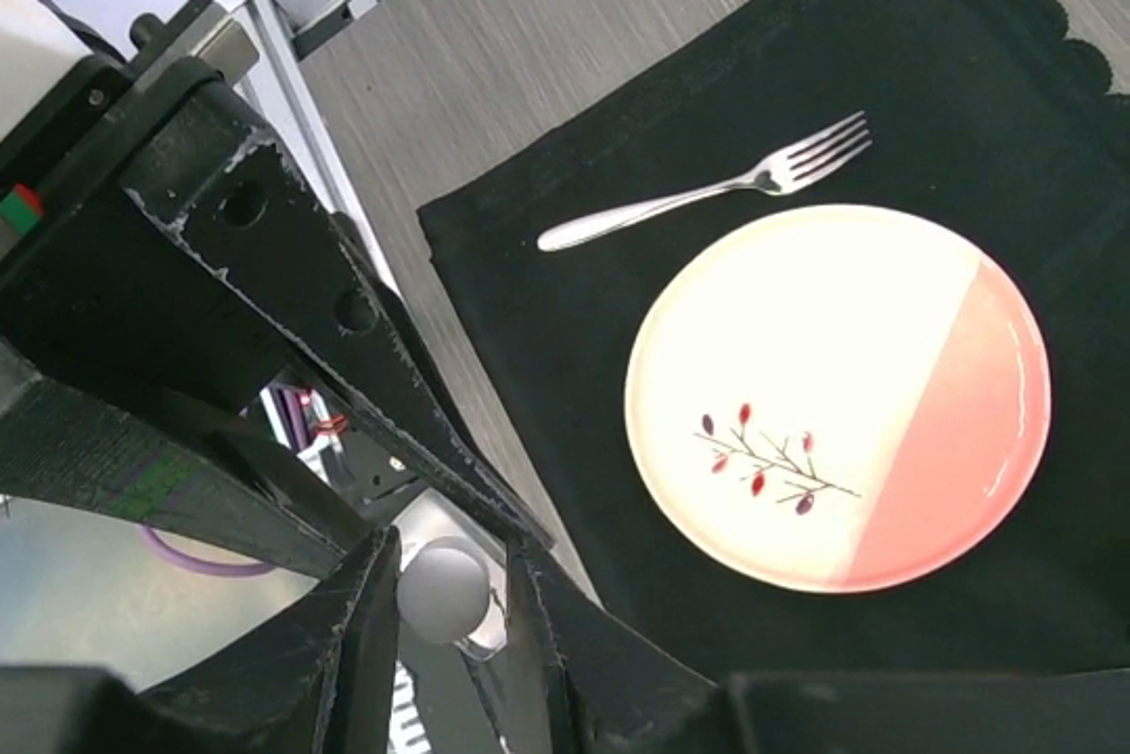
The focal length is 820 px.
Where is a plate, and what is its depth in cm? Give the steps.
Position in the image: (840, 396)
Endpoints: (838, 206), (838, 591)
Size in pixels = 591 - 206 = 385 px
True size ≈ 20.7 cm
Depth = focal length * true size / size in pixels = 820 * 20.7 / 385 = 44.1 cm
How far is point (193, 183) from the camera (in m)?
0.112
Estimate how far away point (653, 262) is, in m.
0.484
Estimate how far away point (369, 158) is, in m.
0.574
